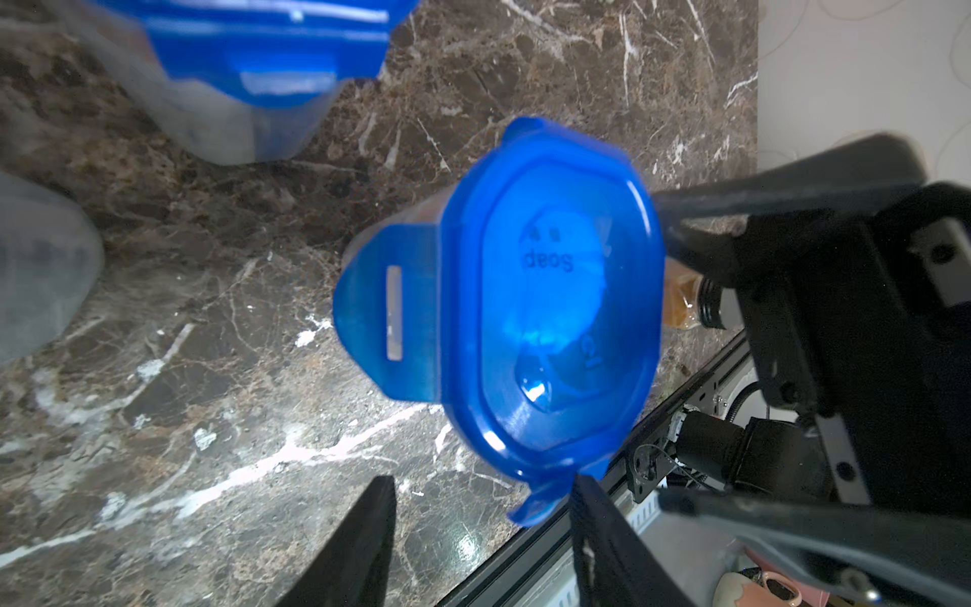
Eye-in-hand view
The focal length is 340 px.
Width-wise, the blue clip lid at column 534, row 279 comes in at 78 millimeters.
The distance between the lens and the blue clip lid at column 534, row 279 is 83 millimeters.
